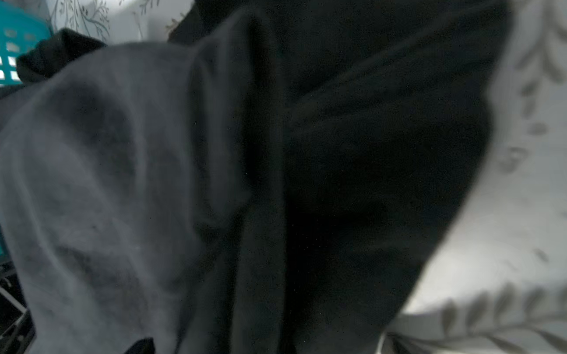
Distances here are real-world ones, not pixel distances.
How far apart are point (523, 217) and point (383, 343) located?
0.168 feet

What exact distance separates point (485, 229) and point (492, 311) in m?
0.020

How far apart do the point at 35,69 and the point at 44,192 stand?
0.494 feet

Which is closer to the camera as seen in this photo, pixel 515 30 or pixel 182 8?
pixel 515 30

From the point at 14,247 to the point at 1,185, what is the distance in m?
0.021

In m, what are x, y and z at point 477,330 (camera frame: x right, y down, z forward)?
(0.050, 0.038, 0.078)

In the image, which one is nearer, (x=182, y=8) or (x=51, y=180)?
(x=51, y=180)

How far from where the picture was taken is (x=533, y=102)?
0.219ft

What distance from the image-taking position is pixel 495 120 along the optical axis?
2.80 inches

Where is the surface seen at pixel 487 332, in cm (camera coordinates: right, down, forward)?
(5.2, 3.8, 7.7)

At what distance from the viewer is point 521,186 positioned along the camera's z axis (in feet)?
0.228

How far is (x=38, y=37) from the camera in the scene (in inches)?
9.94

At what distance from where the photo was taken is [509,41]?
68 mm

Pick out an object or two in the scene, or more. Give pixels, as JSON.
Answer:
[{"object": "cloth", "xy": [363, 114]}]

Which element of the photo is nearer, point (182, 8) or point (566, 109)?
point (566, 109)

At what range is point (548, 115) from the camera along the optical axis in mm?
65

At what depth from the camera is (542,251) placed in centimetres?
6.8

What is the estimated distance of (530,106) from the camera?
2.64 inches
